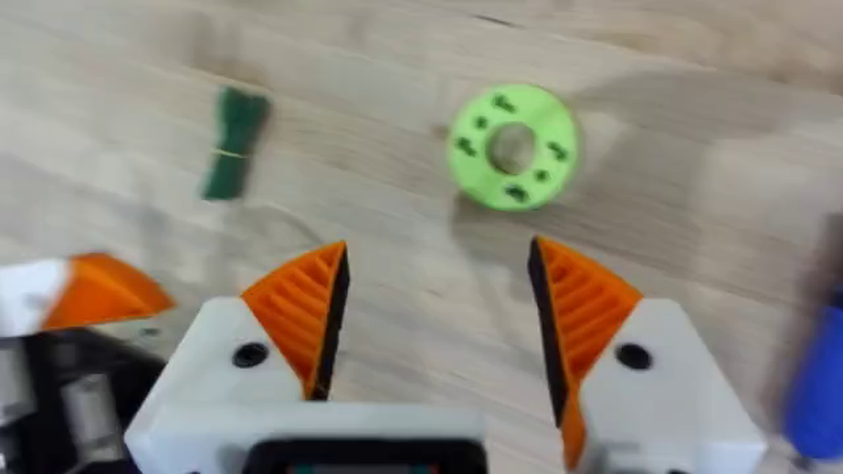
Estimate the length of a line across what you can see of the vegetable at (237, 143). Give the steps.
Actual size ≈ 9.2 cm
Opposite edges: (228, 199), (246, 92)
Size in pixels = √((246 − 228)² + (199 − 92)²) = 109 px
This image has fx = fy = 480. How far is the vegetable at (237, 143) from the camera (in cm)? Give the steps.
Distance from the camera = focal length × actual size ÷ size in pixels = 480 × 9.2 ÷ 109 = 40.5 cm
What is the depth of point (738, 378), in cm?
34.3
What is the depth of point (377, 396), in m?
0.427
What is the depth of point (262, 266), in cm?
43.3
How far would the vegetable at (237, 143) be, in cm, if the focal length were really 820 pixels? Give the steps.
Distance from the camera = focal length × actual size ÷ size in pixels = 820 × 9.2 ÷ 109 = 69.2 cm
